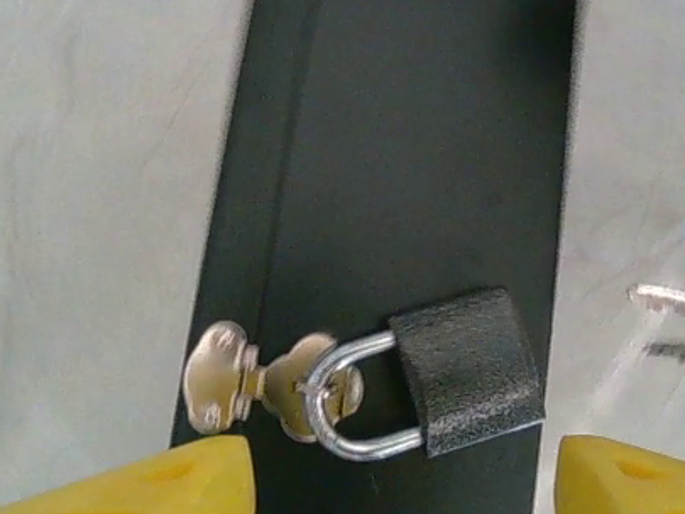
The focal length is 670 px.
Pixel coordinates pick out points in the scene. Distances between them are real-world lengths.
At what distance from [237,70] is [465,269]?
7.2 centimetres

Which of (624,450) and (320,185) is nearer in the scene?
(624,450)

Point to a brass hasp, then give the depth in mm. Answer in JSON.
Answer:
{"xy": [261, 382], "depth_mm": 148}

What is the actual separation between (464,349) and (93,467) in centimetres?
23.7

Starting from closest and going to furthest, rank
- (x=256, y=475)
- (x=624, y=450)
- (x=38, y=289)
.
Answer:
(x=624, y=450), (x=256, y=475), (x=38, y=289)

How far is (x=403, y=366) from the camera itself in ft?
0.483

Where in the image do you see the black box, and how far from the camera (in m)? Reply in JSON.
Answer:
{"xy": [410, 117], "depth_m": 0.160}

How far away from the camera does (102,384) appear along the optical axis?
323mm

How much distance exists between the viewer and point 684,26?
35.4 centimetres

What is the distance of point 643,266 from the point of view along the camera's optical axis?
34.3cm

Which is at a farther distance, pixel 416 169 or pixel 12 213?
pixel 12 213

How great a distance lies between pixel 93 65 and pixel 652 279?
0.307 metres

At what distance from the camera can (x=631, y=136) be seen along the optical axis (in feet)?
1.141

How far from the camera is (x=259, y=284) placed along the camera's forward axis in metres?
0.153

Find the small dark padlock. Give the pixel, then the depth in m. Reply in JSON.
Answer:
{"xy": [464, 372], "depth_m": 0.144}

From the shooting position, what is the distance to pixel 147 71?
33.5 cm

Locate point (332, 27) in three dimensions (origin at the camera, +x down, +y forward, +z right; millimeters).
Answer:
(-56, 160, -2)

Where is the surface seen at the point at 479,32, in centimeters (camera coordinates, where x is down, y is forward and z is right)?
(-5.7, 16.3, 3.5)

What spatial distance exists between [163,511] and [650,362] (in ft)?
1.063

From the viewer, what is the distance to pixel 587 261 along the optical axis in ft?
1.119
